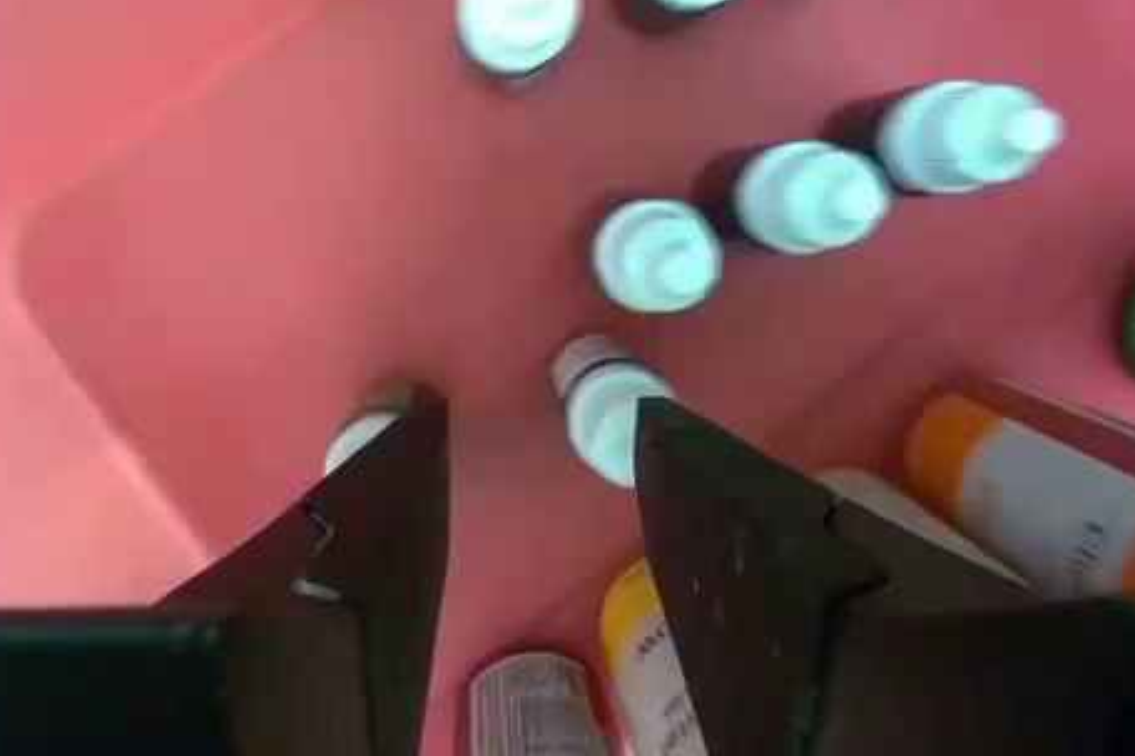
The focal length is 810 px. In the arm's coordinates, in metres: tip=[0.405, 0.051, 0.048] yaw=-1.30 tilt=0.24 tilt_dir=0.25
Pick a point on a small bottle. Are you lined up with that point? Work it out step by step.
Small bottle: at (603, 384)
Spot straight below the gripper: (532, 364)
Gap right in the image ≈ 0.010 m
Gap up in the image ≈ 0.002 m
Image right, in the arm's axes = (cos(yaw), sin(yaw)) = (cos(-1.30), sin(-1.30)) = (0.267, -0.964)
Image up, in the arm's axes = (-sin(yaw), cos(yaw)) = (0.964, 0.267)
Move = gap right × image right + gap up × image up = 0.010 × (0.267, -0.964) + 0.002 × (0.964, 0.267) = (0.005, -0.009) m
New position = tip + move = (0.405, 0.051) + (0.005, -0.009) = (0.410, 0.042) m
Length of the move = √(0.005² + (-0.009)²) = 0.010 m
Lined up (within 0.02 m)? 0.010 < 0.02, so yes
